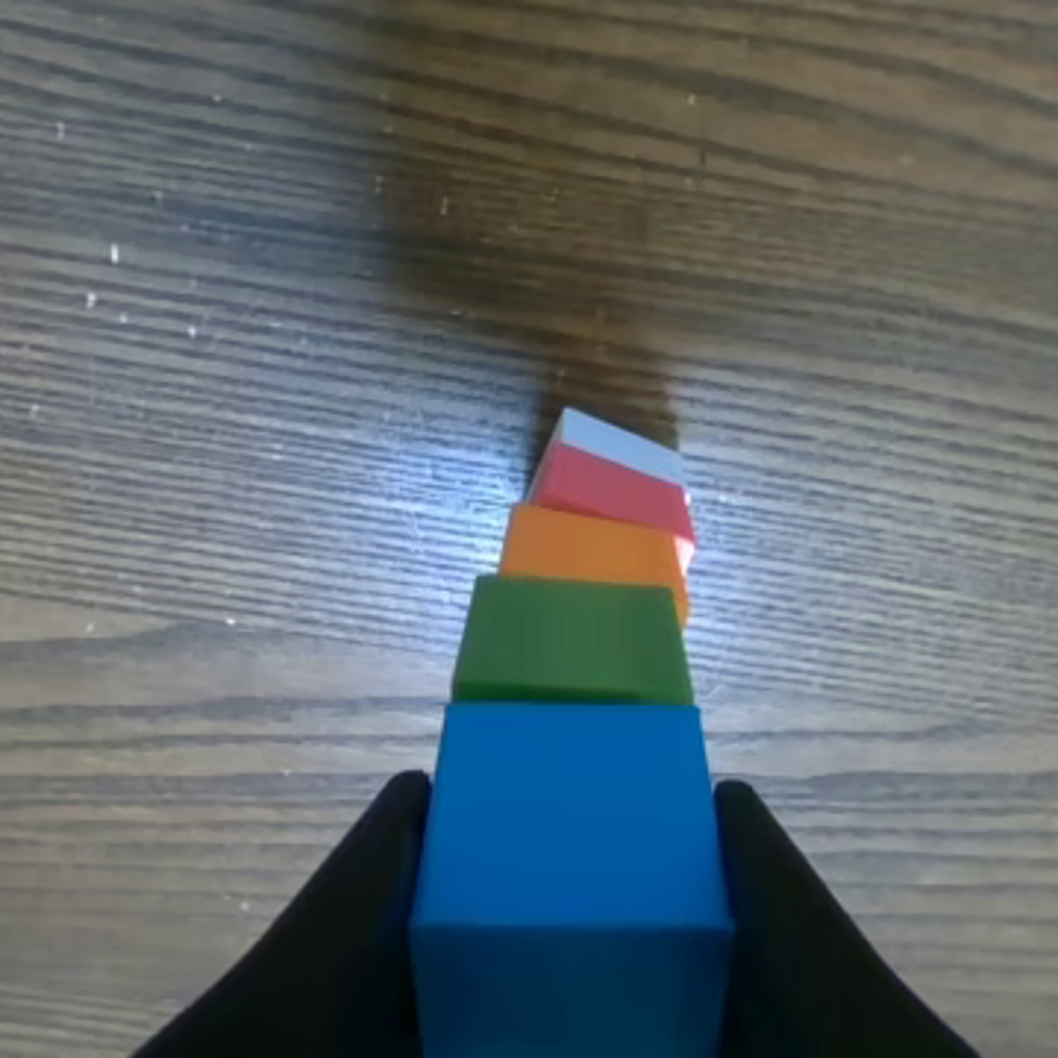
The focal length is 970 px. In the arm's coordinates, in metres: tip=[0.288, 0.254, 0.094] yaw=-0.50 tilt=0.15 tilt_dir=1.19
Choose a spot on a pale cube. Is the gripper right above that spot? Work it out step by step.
Pale cube: pixel (615, 451)
Going straight down, the gripper lands at: (562, 834)
Error right in the picture ≈ 0.007 m
Error up in the picture ≈ 0.016 m
Picture right, in the arm's axes = (cos(yaw), sin(yaw)) = (cos(-0.50), sin(-0.50)) = (0.878, -0.479)
Picture up, in the arm's axes = (-sin(yaw), cos(yaw)) = (0.479, 0.878)
Move = error right × picture right + error up × picture up = 0.007 × (0.878, -0.479) + 0.016 × (0.479, 0.878) = (0.014, 0.011) m
New position = tip + move = (0.288, 0.254) + (0.014, 0.011) = (0.302, 0.265) m
Length of the move = √(0.014² + 0.011²) = 0.018 m
Lined up (within 0.02 m)? 0.018 < 0.02, so yes
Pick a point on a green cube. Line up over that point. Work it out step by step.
Green cube: pixel (571, 645)
Going straight down, the gripper lands at: (562, 834)
Error right in the picture ≈ 0.000 m
Error up in the picture ≈ 0.013 m
Picture right, in the arm's axes = (cos(yaw), sin(yaw)) = (cos(-0.50), sin(-0.50)) = (0.878, -0.479)
Picture up, in the arm's axes = (-sin(yaw), cos(yaw)) = (0.479, 0.878)
Move = error right × picture right + error up × picture up = 0.000 × (0.878, -0.479) + 0.013 × (0.479, 0.878) = (0.006, 0.011) m
New position = tip + move = (0.288, 0.254) + (0.006, 0.011) = (0.294, 0.265) m
Length of the move = √(0.006² + 0.011²) = 0.013 m
Lined up before the move (within 0.02 m)? 0.013 < 0.02, so yes
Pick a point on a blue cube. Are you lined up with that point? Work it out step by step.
Blue cube: pixel (571, 894)
Going straight down, the gripper lands at: (562, 834)
Error right in the picture ≈ 0.001 m
Error up in the picture ≈ 0.009 m (measured in the arm's xy plane; from this camera angle, the point appears below the landing spot)
Picture right, in the arm's axes = (cos(yaw), sin(yaw)) = (cos(-0.50), sin(-0.50)) = (0.878, -0.479)
Picture up, in the arm's axes = (-sin(yaw), cos(yaw)) = (0.479, 0.878)
Move = error right × picture right + error up × picture up = 0.001 × (0.878, -0.479) + 0.009 × (0.479, 0.878) = (0.005, 0.007) m
New position = tip + move = (0.288, 0.254) + (0.005, 0.007) = (0.293, 0.261) m
Length of the move = √(0.005² + 0.007²) = 0.009 m
Lined up (within 0.02 m)? 0.009 < 0.02, so yes
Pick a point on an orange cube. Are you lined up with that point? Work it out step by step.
Orange cube: pixel (595, 551)
Going straight down, the gripper lands at: (562, 834)
Error right in the picture ≈ 0.003 m
Error up in the picture ≈ 0.012 m
Picture right, in the arm's axes = (cos(yaw), sin(yaw)) = (cos(-0.50), sin(-0.50)) = (0.878, -0.479)
Picture up, in the arm's axes = (-sin(yaw), cos(yaw)) = (0.479, 0.878)
Move = error right × picture right + error up × picture up = 0.003 × (0.878, -0.479) + 0.012 × (0.479, 0.878) = (0.008, 0.009) m
New position = tip + move = (0.288, 0.254) + (0.008, 0.009) = (0.296, 0.263) m
Length of the move = √(0.008² + 0.009²) = 0.012 m
Lined up (within 0.02 m)? 0.012 < 0.02, so yes
